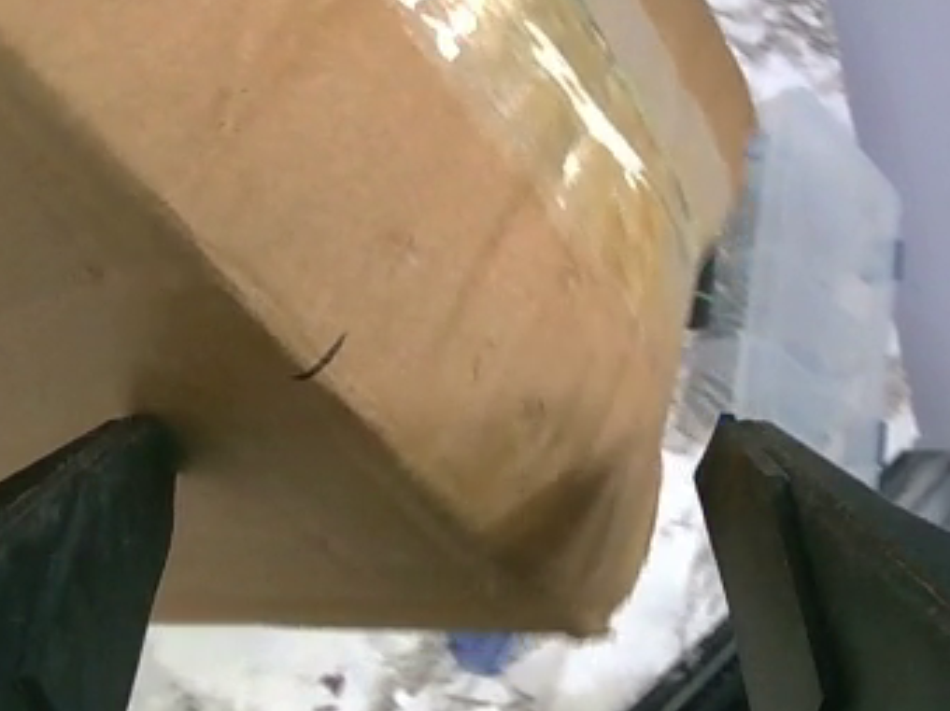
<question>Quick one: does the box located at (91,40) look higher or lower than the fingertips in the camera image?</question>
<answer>Higher.</answer>
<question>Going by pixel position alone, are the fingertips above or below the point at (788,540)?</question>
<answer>Above.</answer>
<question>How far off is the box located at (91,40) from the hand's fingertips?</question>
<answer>2.8 in.</answer>
